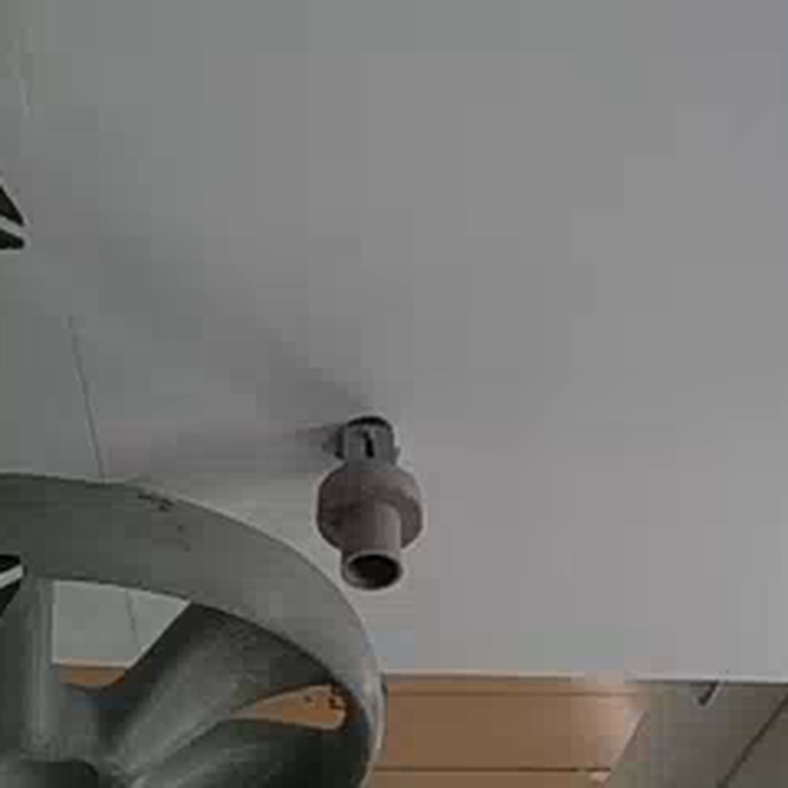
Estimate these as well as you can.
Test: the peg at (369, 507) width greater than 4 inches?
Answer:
no
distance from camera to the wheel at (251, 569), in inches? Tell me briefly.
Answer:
Seen from the camera, the wheel at (251, 569) lies at a depth of 9.7 inches.
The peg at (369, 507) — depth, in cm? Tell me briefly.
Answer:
The peg at (369, 507) lies at roughly 43.6 centimetres from the camera.
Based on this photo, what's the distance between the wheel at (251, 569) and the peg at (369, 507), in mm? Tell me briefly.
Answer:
Straight-line distance, the wheel at (251, 569) to the peg at (369, 507): 198 millimetres.
